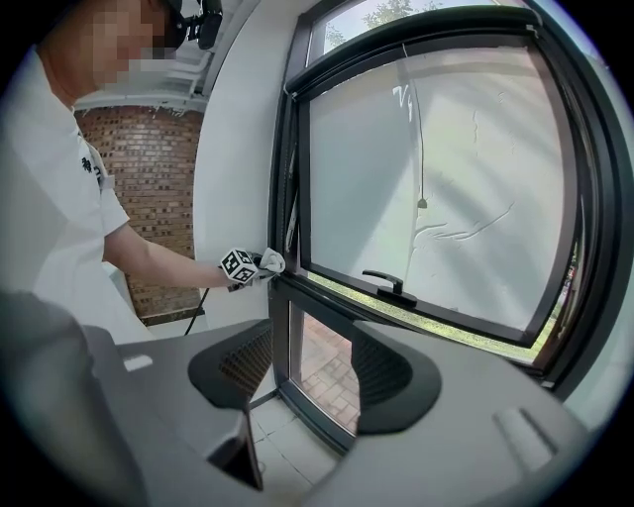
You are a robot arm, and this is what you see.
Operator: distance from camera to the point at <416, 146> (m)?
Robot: 0.280 m
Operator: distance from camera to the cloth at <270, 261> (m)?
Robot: 0.518 m
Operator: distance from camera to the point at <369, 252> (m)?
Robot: 0.431 m
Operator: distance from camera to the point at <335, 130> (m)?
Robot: 0.421 m
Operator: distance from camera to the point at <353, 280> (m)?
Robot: 0.469 m
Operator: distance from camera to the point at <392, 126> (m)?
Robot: 0.303 m
